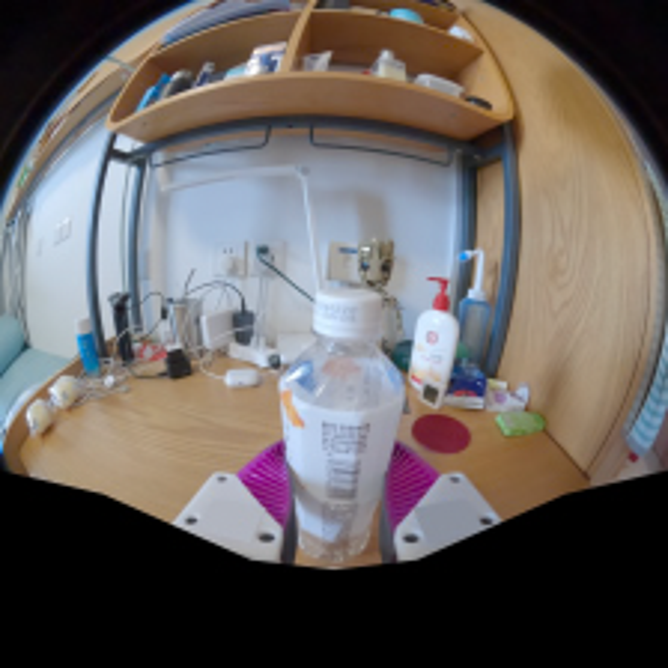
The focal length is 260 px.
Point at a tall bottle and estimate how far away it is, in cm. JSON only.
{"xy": [341, 401], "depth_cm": 8.7}
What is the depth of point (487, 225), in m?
0.48
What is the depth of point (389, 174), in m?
0.52
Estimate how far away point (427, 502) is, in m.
0.07
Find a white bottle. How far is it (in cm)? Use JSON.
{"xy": [436, 332], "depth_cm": 37.9}
